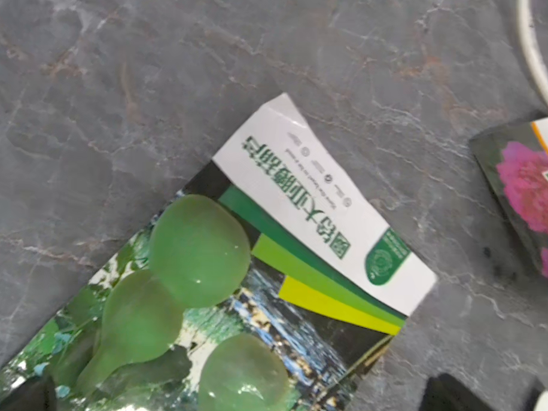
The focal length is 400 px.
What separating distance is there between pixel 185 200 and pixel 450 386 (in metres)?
0.108

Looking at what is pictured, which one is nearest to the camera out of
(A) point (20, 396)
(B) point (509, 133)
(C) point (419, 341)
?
(A) point (20, 396)

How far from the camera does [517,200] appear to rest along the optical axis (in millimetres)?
221

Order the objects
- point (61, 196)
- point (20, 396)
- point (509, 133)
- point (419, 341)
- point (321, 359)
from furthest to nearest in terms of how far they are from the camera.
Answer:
1. point (509, 133)
2. point (419, 341)
3. point (321, 359)
4. point (61, 196)
5. point (20, 396)

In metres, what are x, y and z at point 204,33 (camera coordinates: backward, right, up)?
(-0.174, -0.032, 0.074)

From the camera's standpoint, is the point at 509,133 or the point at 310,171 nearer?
the point at 310,171

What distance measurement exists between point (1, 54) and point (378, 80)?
17.3 cm

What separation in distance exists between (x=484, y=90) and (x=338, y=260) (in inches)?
5.16

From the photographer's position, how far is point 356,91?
203mm

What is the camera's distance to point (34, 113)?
0.148 m

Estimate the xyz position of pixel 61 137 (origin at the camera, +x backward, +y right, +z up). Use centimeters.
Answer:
(-15.1, -8.5, 2.6)

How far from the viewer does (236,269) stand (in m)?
0.171

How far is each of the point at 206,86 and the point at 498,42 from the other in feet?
0.586

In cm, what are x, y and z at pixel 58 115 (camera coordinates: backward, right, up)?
(-15.1, -8.7, 3.4)

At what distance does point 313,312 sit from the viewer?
0.606ft

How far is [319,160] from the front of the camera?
7.49 inches

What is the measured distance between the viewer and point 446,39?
0.741 feet

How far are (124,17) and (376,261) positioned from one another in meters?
0.155

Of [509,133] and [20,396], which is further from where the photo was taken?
[509,133]

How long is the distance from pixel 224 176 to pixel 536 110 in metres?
0.198

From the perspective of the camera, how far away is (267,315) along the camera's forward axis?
0.177 metres

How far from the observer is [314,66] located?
19.5cm

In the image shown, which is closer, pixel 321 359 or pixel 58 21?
pixel 58 21
